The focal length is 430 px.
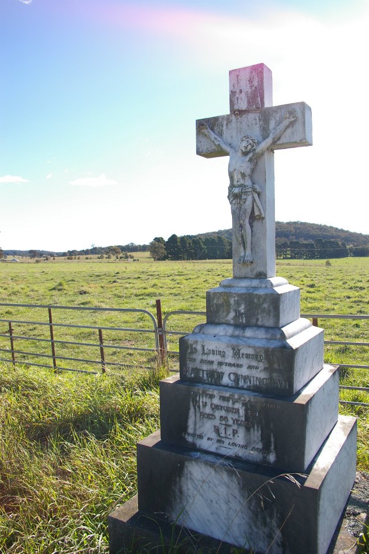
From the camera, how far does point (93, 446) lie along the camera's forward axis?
3979 millimetres

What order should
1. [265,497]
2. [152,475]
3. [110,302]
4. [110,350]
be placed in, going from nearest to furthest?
[265,497]
[152,475]
[110,350]
[110,302]

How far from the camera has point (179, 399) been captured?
124 inches

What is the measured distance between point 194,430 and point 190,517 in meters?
0.57

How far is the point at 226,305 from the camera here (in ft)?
10.6

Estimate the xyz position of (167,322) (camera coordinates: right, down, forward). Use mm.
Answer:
(-495, 1357, 12750)

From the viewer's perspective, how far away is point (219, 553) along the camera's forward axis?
2.70m

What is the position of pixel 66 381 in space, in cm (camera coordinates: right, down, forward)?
(-166, 147, 608)

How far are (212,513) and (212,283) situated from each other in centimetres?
1826

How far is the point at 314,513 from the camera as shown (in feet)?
8.14

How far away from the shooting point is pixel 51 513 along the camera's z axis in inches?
130

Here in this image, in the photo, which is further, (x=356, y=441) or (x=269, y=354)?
(x=356, y=441)

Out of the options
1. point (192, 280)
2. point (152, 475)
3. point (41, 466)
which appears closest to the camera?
point (152, 475)

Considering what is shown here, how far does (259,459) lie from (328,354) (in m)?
5.22

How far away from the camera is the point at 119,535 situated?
2969mm

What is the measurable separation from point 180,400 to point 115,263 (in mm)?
47151

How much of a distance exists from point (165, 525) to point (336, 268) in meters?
31.6

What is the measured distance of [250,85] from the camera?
338 centimetres

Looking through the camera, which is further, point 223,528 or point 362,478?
point 362,478

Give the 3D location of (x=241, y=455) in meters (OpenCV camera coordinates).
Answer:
(0.38, 1.19, 2.87)

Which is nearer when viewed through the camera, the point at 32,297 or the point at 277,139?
the point at 277,139

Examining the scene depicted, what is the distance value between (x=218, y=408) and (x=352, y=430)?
1178 mm

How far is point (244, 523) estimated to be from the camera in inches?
108
